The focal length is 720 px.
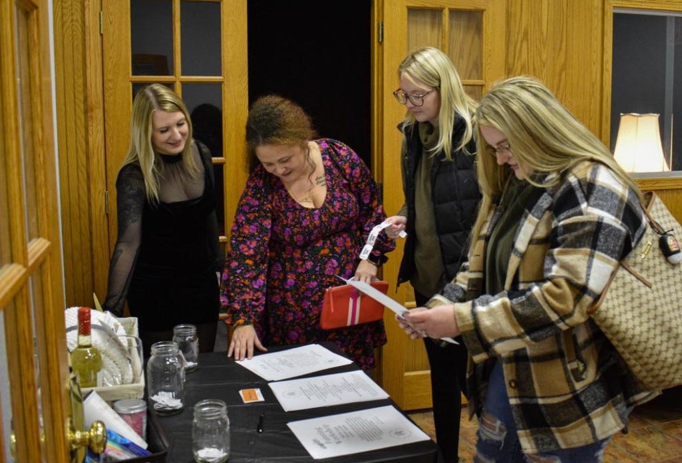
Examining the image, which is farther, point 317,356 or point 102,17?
point 102,17

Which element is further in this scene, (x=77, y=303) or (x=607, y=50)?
(x=607, y=50)

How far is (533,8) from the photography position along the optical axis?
382 centimetres

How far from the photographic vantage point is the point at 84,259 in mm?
3178

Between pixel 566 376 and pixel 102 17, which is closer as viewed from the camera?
pixel 566 376

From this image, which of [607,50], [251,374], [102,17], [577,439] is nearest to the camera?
[577,439]

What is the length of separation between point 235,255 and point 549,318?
3.82 ft

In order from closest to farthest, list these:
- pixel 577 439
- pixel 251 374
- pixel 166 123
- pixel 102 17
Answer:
1. pixel 577 439
2. pixel 251 374
3. pixel 166 123
4. pixel 102 17

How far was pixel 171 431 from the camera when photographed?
1.64m

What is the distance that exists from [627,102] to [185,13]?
10.2 ft

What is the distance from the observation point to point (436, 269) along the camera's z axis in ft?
8.46

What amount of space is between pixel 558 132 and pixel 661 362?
1.75ft

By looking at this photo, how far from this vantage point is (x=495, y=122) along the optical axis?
63.4 inches

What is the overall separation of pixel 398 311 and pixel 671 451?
2187 mm

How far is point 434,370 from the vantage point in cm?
263

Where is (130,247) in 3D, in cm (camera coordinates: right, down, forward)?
(-73, 5, 250)

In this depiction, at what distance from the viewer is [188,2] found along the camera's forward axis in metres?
3.21

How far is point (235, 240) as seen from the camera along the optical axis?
2.37m

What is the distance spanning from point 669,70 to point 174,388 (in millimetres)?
3918

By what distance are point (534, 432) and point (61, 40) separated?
2.51 meters

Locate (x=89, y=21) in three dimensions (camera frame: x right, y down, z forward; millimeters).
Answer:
(-1069, -892, 3051)

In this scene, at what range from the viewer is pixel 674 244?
1.54m

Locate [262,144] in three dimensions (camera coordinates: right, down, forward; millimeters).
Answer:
(-247, -275, 2263)
